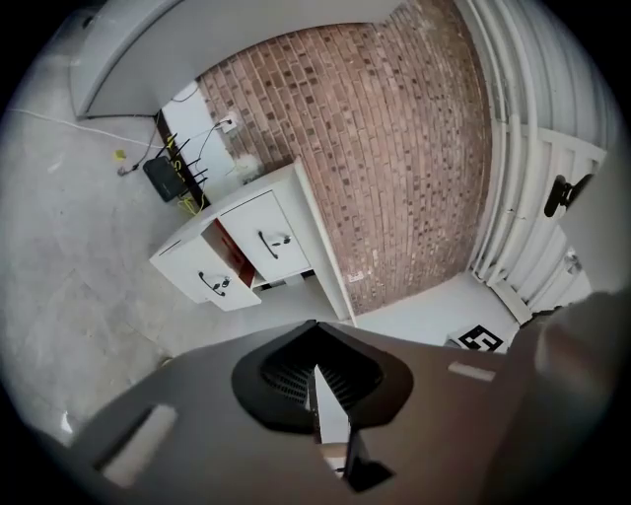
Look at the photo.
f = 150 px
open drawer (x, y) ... [205, 281]
